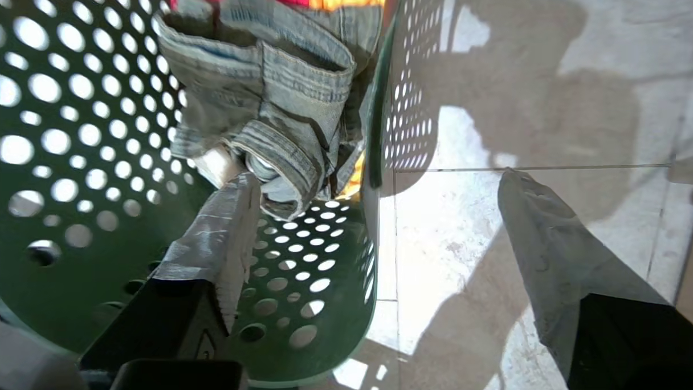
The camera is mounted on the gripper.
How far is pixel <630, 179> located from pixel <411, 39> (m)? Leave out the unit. 0.320
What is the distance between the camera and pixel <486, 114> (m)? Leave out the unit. 0.448
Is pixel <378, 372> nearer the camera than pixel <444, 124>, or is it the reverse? pixel <444, 124>
